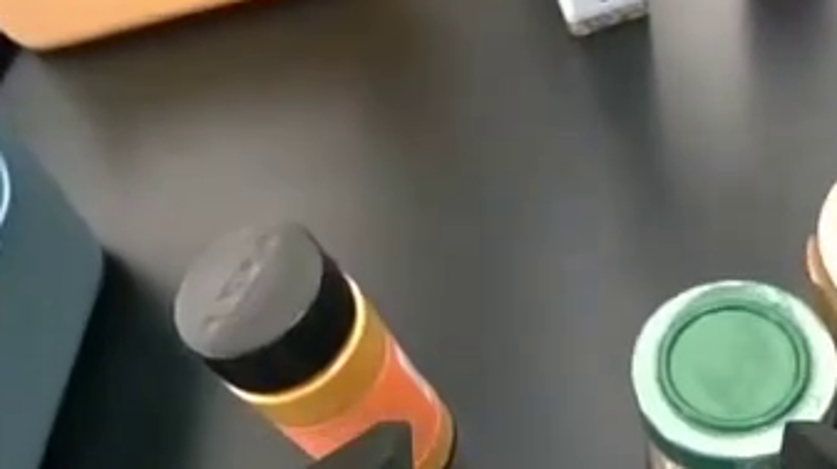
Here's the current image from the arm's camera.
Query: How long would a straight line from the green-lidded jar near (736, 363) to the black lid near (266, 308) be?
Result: roughly 12.0 cm
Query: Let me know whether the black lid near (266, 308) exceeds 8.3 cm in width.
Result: no
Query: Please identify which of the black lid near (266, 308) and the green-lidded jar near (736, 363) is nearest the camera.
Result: That's the green-lidded jar.
